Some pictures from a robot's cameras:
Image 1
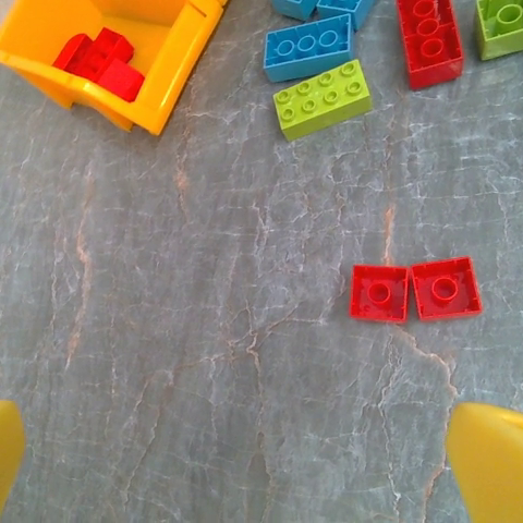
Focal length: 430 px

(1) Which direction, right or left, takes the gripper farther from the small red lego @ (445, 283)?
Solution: left
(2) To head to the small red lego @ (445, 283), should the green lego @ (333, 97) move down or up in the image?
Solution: down
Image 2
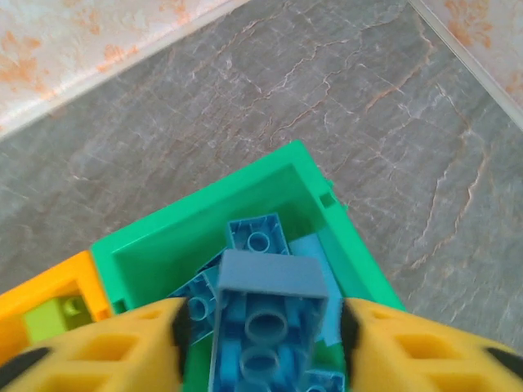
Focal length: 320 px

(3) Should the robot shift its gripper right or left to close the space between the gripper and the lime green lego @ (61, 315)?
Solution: left
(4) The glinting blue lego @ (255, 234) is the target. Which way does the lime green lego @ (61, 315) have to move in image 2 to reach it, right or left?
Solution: right
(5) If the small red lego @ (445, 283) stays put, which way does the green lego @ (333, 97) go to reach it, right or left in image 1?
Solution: right
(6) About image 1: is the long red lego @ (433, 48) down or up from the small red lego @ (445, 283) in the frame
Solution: up
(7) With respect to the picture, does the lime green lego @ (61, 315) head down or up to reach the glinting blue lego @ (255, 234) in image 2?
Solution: up
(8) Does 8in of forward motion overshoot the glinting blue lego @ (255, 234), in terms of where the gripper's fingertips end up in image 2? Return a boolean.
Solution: true
